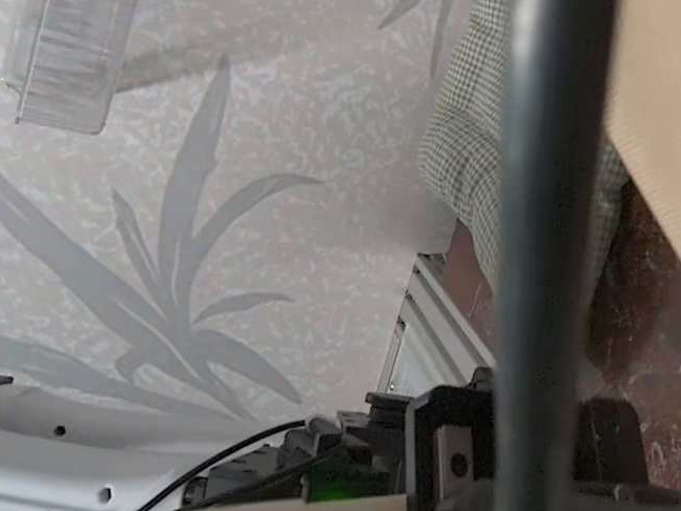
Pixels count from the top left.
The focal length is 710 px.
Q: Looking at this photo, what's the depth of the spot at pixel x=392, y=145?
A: The camera is 76.3 cm from the spot at pixel x=392, y=145.
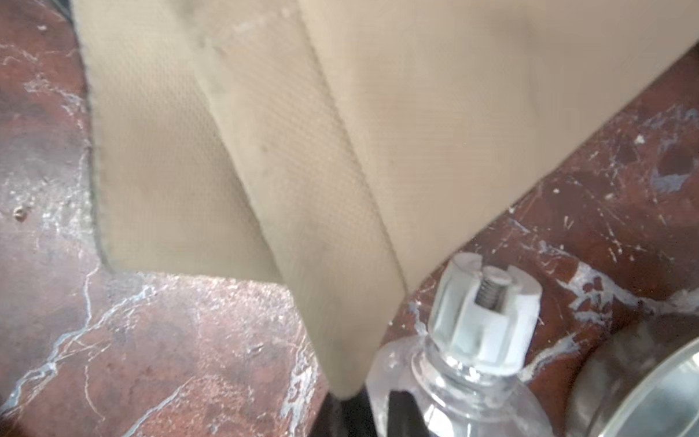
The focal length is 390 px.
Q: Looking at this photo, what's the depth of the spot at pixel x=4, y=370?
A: The camera is 16.2 cm from the spot at pixel x=4, y=370.
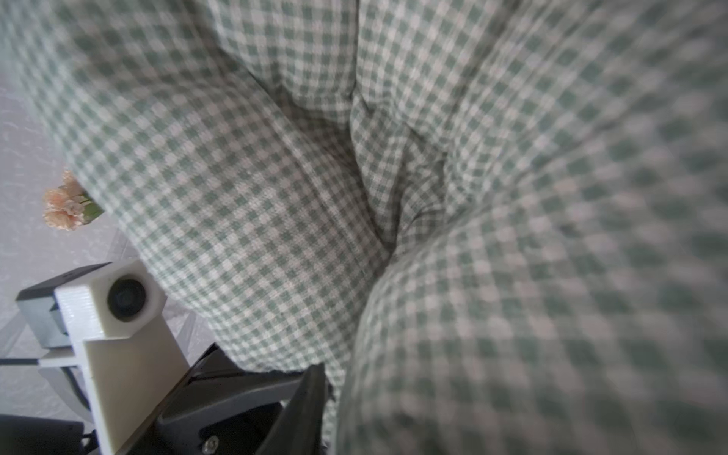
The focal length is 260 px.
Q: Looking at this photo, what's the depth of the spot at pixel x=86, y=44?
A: The camera is 7.6 cm from the spot at pixel x=86, y=44.
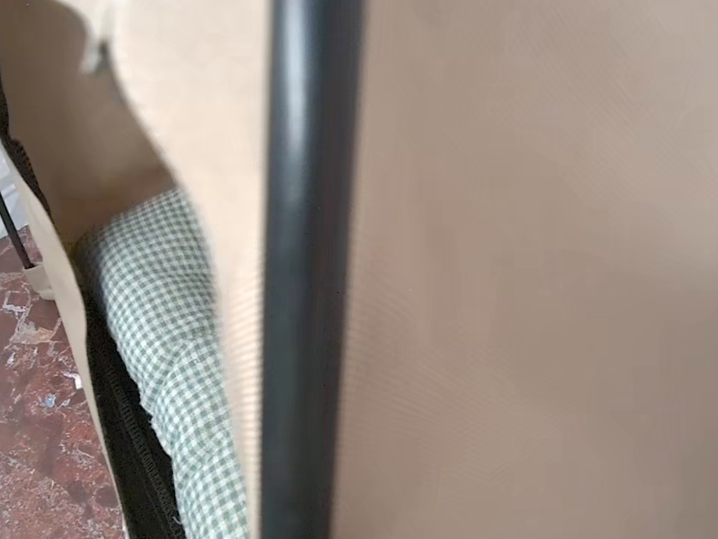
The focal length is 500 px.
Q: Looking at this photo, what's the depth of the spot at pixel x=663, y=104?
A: The camera is 9.0 cm from the spot at pixel x=663, y=104.
